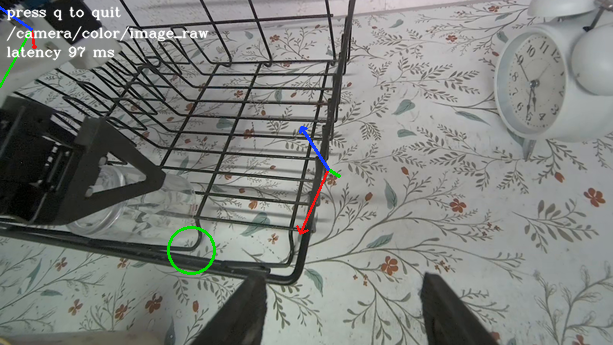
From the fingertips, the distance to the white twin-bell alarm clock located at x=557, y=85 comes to 25.2 centimeters.
